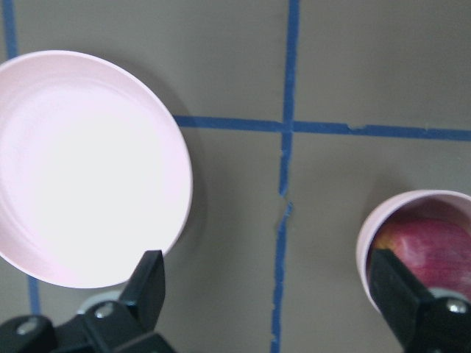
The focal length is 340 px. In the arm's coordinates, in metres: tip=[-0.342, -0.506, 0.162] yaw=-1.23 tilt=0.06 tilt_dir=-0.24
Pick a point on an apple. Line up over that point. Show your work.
Apple: pixel (434, 246)
Going straight down, the gripper lands at: (252, 190)
Gap right in the image ≈ 0.143 m
Gap up in the image ≈ -0.038 m
Image right, in the arm's axes = (cos(yaw), sin(yaw)) = (cos(-1.23), sin(-1.23)) = (0.334, -0.942)
Image up, in the arm's axes = (-sin(yaw), cos(yaw)) = (0.942, 0.334)
Move = gap right * image right + gap up * image up = 0.143 * (0.334, -0.942) + (-0.038) * (0.942, 0.334) = (0.012, -0.147) m
Goal = tip + move = (-0.342, -0.506) + (0.012, -0.147) = (-0.330, -0.653) m
Length of the move = sqrt(0.012^2 + (-0.147)^2) = 0.147 m
Already lined up (within 0.02 m)? 0.147 >= 0.02, so no
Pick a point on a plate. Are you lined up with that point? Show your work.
Plate: pixel (96, 165)
Going straight down, the gripper lands at: (252, 190)
Gap right in the image ≈ -0.139 m
Gap up in the image ≈ 0.026 m
Image right, in the arm's axes = (cos(yaw), sin(yaw)) = (cos(-1.23), sin(-1.23)) = (0.334, -0.942)
Image up, in the arm's axes = (-sin(yaw), cos(yaw)) = (0.942, 0.334)
Move = gap right * image right + gap up * image up = -0.139 * (0.334, -0.942) + 0.026 * (0.942, 0.334) = (-0.022, 0.140) m
Goal = tip + move = (-0.342, -0.506) + (-0.022, 0.140) = (-0.364, -0.366) m
Length of the move = sqrt((-0.022)^2 + 0.140^2) = 0.142 m
Lined up (within 0.02 m)? 0.142 >= 0.02, so no
